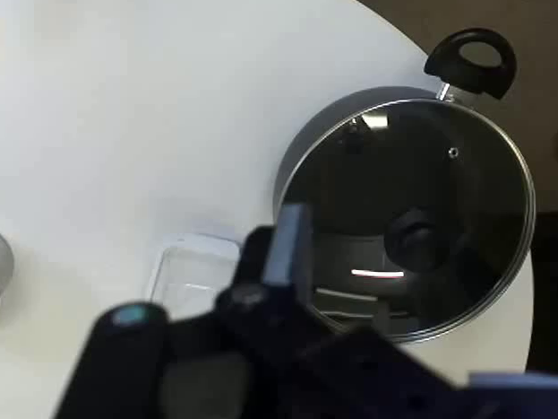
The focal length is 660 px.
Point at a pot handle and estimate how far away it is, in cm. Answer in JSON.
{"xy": [476, 79], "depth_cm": 58.1}
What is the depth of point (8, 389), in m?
0.704
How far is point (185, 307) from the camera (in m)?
0.643
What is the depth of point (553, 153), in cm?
157.7
